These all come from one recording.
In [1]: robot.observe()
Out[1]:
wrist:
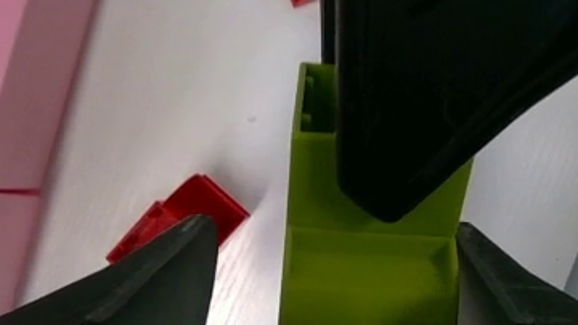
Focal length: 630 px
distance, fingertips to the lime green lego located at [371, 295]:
0.038 meters.
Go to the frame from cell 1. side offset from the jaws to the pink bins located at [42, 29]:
0.133 meters left.
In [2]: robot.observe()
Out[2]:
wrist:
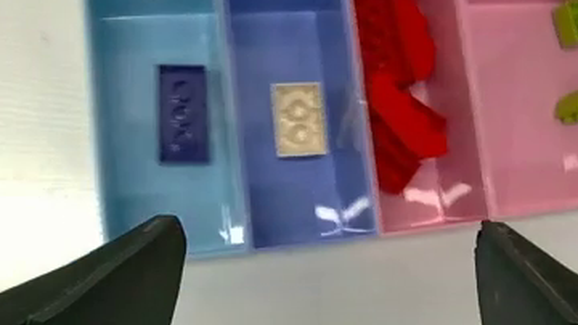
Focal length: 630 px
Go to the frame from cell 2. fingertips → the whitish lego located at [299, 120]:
0.272 meters.
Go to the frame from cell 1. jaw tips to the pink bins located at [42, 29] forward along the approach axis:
0.144 meters.
